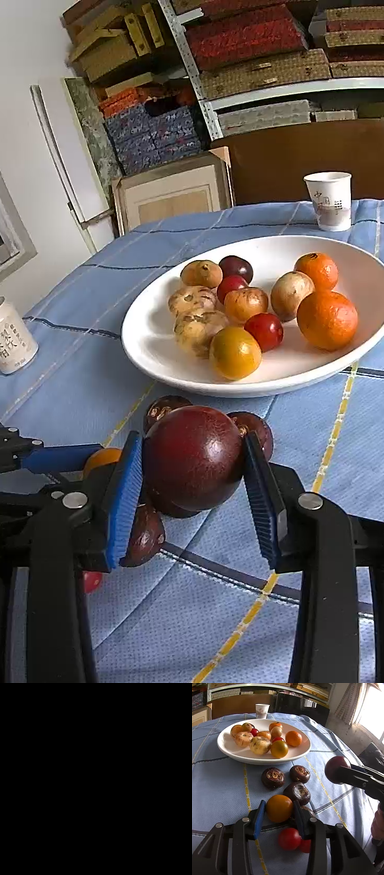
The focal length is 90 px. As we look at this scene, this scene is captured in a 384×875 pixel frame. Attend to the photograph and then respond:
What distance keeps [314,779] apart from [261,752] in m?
0.131

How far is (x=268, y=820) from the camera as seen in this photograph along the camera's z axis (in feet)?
0.404

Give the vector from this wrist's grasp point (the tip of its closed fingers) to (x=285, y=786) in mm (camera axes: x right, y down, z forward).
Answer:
(8, -22, 37)

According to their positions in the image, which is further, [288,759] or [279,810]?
[288,759]

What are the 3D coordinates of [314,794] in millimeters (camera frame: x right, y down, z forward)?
(53, 30, 176)

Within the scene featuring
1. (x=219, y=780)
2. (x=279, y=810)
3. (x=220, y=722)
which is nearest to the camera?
(x=279, y=810)

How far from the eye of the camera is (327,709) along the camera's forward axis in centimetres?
111.4

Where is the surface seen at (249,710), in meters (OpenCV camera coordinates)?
(-0.484, -0.908, 0.864)

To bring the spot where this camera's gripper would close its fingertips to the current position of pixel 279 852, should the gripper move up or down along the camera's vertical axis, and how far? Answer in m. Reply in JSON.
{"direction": "down", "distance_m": 0.066}

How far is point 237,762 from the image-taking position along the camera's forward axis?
0.568 ft

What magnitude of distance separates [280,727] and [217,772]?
0.202 meters

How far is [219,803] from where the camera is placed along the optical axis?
113mm

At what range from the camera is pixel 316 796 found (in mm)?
174

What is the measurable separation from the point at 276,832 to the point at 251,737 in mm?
201

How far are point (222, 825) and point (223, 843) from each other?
0.018m

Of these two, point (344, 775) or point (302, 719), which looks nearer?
point (344, 775)

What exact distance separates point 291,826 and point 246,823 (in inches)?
3.01

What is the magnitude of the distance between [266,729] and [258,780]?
22.1cm

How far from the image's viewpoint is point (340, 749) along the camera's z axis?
0.362m

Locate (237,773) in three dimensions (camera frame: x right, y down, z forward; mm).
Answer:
(-97, -12, 158)

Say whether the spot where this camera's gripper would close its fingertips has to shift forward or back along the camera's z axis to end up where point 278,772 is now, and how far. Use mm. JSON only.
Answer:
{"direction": "forward", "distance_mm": 26}

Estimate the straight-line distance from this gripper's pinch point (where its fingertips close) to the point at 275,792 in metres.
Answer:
0.031

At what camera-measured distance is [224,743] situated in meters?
0.175

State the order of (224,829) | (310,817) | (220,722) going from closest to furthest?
(224,829)
(310,817)
(220,722)

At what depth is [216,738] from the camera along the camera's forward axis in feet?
0.686

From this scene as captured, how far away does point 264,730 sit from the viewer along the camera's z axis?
0.919 feet

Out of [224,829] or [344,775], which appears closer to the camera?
[224,829]
